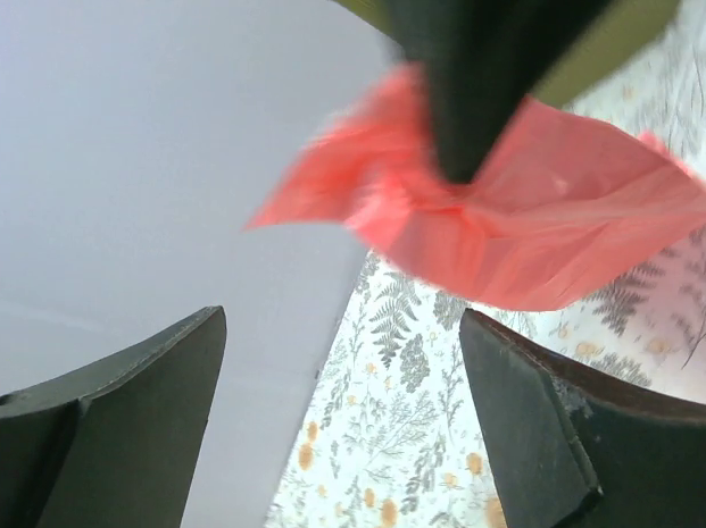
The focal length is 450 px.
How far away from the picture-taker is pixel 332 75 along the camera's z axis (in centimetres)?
66.7

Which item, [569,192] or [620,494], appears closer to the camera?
[620,494]

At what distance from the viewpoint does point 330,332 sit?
28.98 inches

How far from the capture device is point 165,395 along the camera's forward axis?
0.100 m

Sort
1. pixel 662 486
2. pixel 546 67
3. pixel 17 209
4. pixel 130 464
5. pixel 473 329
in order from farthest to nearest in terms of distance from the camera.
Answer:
1. pixel 17 209
2. pixel 473 329
3. pixel 546 67
4. pixel 130 464
5. pixel 662 486

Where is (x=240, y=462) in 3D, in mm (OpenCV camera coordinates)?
(-178, 314, 697)

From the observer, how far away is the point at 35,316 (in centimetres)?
52.9

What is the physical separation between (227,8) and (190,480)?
2.037ft

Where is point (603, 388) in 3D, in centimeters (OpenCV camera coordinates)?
(4.6, 2.3, 8.2)

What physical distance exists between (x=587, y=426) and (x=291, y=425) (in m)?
0.715

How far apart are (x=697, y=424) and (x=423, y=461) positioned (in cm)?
51.6

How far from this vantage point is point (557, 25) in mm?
104

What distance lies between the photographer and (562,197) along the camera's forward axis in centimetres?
14.2

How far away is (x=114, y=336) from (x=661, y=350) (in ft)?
1.981

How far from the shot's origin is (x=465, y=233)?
156 millimetres

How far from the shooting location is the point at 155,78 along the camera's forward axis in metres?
0.553

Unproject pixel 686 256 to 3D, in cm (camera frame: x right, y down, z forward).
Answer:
(27.6, -0.7, 36.9)

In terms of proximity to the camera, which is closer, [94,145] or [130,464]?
[130,464]

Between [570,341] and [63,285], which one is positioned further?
[63,285]

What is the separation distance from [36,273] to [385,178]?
0.548 m

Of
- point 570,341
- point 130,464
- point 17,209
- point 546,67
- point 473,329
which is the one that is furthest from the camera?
point 17,209

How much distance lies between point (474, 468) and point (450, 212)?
1.329 ft

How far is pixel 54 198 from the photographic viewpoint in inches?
20.51
